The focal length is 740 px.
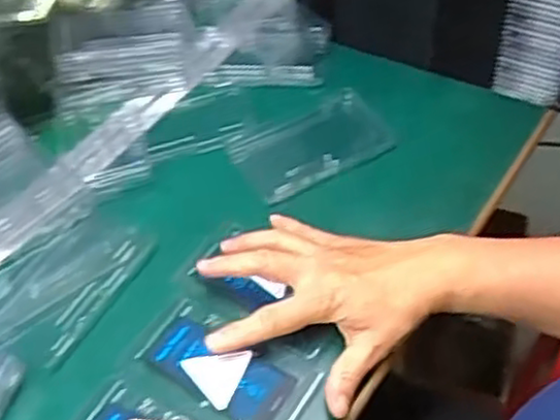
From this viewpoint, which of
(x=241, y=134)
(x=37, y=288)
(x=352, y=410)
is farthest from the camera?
(x=241, y=134)

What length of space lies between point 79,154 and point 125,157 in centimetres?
4.8

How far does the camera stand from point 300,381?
1.640 feet

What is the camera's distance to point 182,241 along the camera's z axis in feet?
1.917

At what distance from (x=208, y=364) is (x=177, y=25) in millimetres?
379

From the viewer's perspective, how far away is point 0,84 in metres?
0.689

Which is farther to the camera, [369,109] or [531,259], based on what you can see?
[369,109]

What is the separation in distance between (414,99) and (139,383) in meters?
0.358

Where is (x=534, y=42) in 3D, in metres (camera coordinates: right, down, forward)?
(0.214, -0.141, 0.627)

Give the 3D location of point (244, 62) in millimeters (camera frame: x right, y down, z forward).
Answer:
(-34, -143, 722)

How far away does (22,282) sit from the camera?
1.871 feet

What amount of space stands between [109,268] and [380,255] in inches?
8.16

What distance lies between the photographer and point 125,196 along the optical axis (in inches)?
24.38

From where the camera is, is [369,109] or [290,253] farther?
[369,109]

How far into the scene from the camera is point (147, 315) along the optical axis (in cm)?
54.3

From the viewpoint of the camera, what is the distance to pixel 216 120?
676 mm

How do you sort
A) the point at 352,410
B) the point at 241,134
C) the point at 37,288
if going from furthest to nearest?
the point at 241,134
the point at 37,288
the point at 352,410

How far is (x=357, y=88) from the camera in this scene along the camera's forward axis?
681 millimetres

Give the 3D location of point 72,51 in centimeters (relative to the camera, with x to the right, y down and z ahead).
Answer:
(-18.9, -14.5, 68.2)

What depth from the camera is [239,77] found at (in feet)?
2.324

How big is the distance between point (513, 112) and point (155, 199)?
13.04 inches

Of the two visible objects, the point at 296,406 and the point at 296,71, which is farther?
the point at 296,71

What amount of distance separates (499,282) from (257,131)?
262 mm
